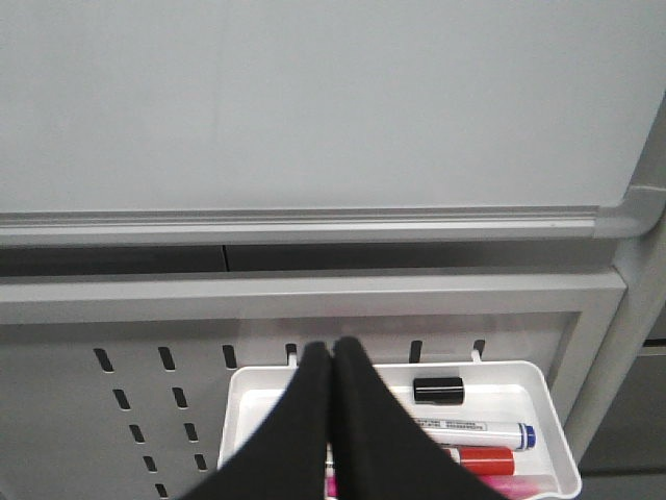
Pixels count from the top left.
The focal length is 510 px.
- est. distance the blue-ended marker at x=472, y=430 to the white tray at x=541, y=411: 0.044 metres
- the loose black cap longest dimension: 0.031 metres
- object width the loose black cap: 0.017 metres
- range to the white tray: 0.309 metres
